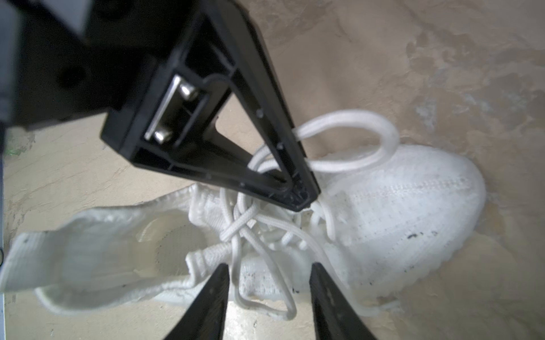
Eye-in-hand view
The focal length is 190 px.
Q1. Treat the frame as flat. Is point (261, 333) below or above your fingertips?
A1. below

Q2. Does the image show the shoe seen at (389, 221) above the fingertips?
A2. yes

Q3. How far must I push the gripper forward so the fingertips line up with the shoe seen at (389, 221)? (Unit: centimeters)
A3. 3.4 cm

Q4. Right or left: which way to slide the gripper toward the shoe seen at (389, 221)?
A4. right

